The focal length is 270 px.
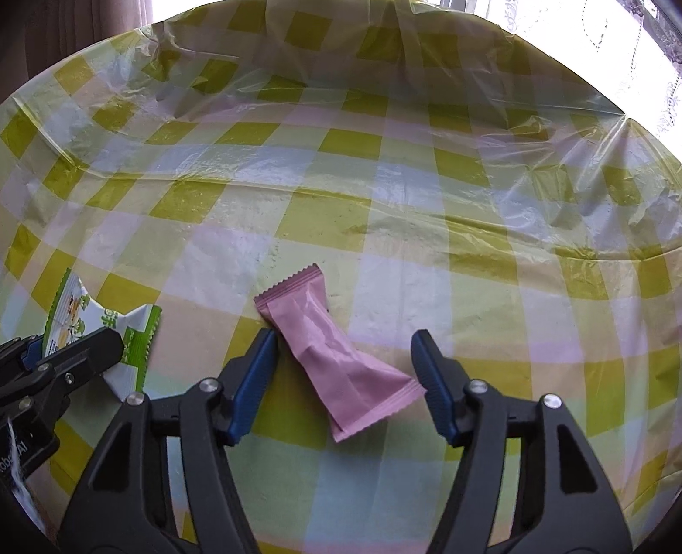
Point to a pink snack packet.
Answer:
[337,360]

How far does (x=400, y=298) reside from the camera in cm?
14.5

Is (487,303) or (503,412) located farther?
(487,303)

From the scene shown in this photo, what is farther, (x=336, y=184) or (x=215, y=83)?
(x=215, y=83)

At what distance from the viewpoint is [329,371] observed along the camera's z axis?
0.096 metres

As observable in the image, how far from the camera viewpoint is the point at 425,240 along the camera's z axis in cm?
17.1

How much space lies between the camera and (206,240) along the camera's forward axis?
159 millimetres

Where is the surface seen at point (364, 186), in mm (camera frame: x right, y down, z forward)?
(18, -70, 198)

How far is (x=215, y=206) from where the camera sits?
0.176 metres

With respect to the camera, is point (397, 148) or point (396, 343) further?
point (397, 148)

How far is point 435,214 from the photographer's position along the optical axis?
0.613 ft

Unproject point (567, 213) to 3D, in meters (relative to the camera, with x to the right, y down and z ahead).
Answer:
(0.229, -0.061, 0.193)

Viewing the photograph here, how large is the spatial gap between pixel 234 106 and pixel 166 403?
0.345 metres

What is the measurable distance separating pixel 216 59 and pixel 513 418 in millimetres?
463

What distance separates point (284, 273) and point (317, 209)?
5.6cm

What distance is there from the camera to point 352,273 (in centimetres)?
15.2

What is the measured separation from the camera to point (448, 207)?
0.193m

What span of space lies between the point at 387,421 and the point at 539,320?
12.0 cm
